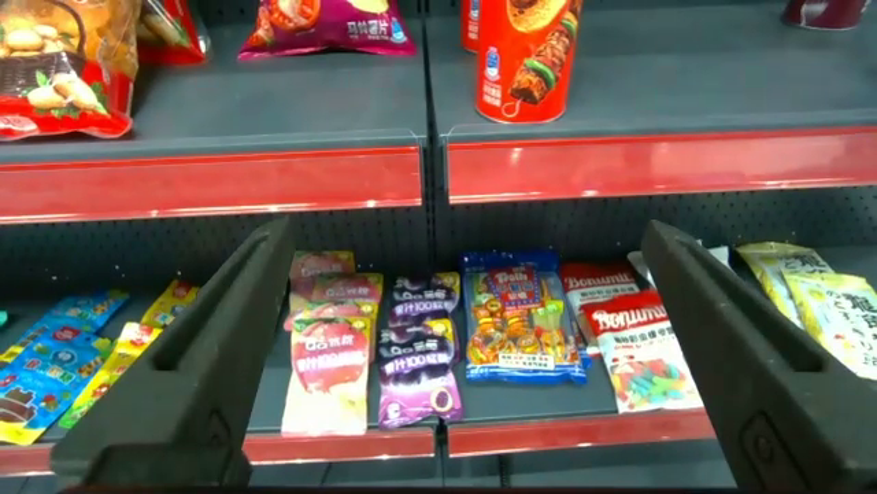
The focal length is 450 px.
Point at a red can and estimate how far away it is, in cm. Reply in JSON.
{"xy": [528, 28], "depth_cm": 26.9}
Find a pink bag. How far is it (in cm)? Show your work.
Position in the image: (303, 26)
Opposite edges: (256, 30), (403, 25)
Span in the image = sqrt((403 - 256)^2 + (30 - 25)^2) = 147 px
True span ≈ 13.8 cm
Depth = focal length * true span / span in the image = 450 * 13.8 / 147 = 42.2 cm
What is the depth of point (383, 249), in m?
0.76
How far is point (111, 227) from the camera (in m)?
0.74
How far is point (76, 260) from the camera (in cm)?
78.0
